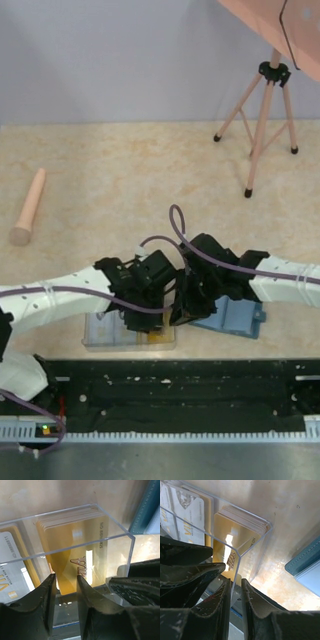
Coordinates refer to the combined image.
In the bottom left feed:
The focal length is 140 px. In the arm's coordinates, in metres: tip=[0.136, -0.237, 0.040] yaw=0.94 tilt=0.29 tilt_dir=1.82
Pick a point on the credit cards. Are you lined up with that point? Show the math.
Credit cards: pixel (72, 540)
Going straight down, the gripper lands at: (65, 577)
Gap right in the image ≈ 0.006 m
Gap up in the image ≈ 0.043 m
Image right, in the arm's axes = (cos(yaw), sin(yaw)) = (cos(0.94), sin(0.94)) = (0.590, 0.808)
Image up, in the arm's axes = (-sin(yaw), cos(yaw)) = (-0.808, 0.590)
Move = gap right × image right + gap up × image up = 0.006 × (0.590, 0.808) + 0.043 × (-0.808, 0.590) = (-0.031, 0.030) m
Goal = tip + move = (0.136, -0.237) + (-0.031, 0.030) = (0.105, -0.207) m
Distance to move = √((-0.031)² + 0.030²) = 0.043 m
Lined up (within 0.02 m)? 0.043 ≥ 0.02, so no
